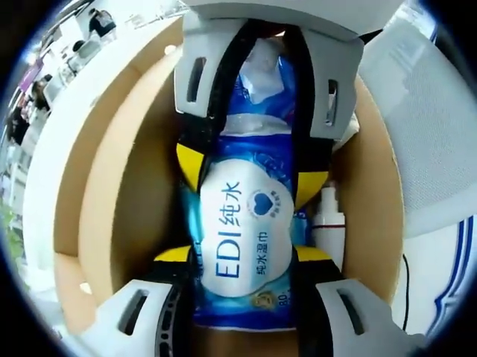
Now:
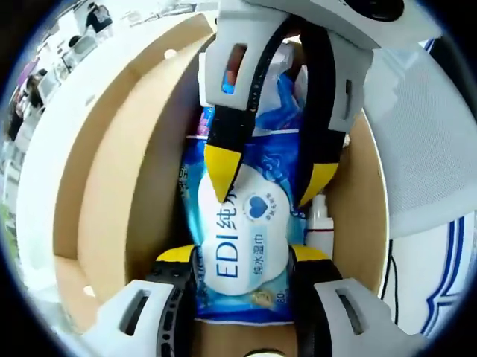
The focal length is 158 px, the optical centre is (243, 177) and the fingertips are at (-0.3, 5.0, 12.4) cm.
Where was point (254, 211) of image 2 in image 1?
[258, 208]
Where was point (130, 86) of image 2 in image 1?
[132, 83]
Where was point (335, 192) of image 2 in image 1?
[346, 184]
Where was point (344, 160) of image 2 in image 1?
[354, 148]
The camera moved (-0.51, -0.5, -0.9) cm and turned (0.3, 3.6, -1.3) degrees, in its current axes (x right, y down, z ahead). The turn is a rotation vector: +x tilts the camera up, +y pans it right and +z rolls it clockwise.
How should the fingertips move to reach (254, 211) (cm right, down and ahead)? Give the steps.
Match in image 1: (258, 208)
Lens distortion: small
With the camera's turn undone = (258, 208) rotated by (-0.3, -3.6, 1.3) degrees = (247, 209)
Disparity in x = 247 − 254 = -7 px, too small to triangulate
Depth by eye ≈ 12.4 cm
Right of the camera = (x − centre x) × depth ÷ focal length = (254 − 243) × 12.4 ÷ 158 = 0.9 cm
Down from the camera = (y − centre y) × depth ÷ focal length = (211 − 177) × 12.4 ÷ 158 = 2.7 cm
From the fingertips = (right, down, depth) − fingertips = (0.9, 2.7, 12.4) − (-0.3, 5.0, 12.4) = (1.2, -2.3, 0.0) cm
Between the fingers? no
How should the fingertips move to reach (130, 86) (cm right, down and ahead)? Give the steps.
Match in image 1: (132, 83)
Lens distortion: large, but it has little effect on this depth
With the camera's turn undone = (132, 83) rotated by (-0.3, -3.6, 1.3) degrees = (119, 77)
Disparity in x = 119 − 130 = -11 px
Pixels from centre = 119 − 243 = -124 px
Depth = (focal length × move right − pixels from centre × move ahead) ÷ disparity = (158 × (-0.51) − (-124) × (-0.9)) ÷ (-11) = (-80.58 − 111.6) ÷ (-11) = -192.18 ÷ (-11) = 17.5 cm
Right of the camera ≈ -18.4 cm
Down from the camera ≈ -14.8 cm
From the fingertips = (right, down, depth) − fingertips = (-18.4, -14.8, 17.5) − (-0.3, 5.0, 12.4) = (-18.1, -19.8, 5.1) cm
Between the fingers? no
